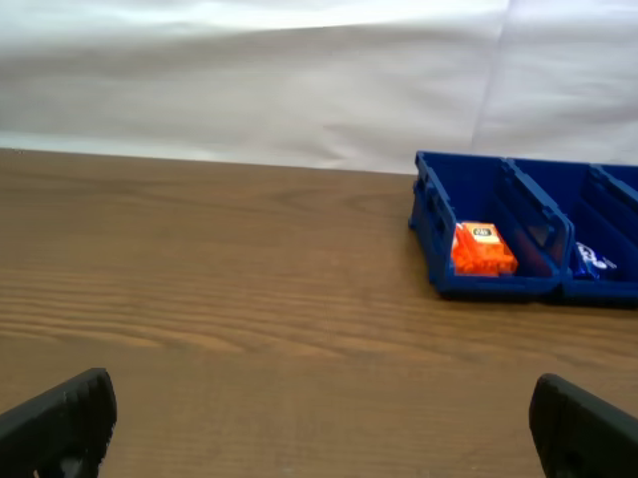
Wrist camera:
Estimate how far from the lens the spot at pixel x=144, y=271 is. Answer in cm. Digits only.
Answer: 38.3
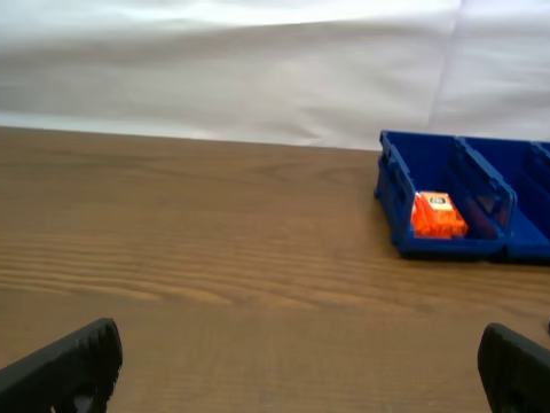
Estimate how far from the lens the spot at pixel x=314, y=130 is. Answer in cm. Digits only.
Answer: 57.6
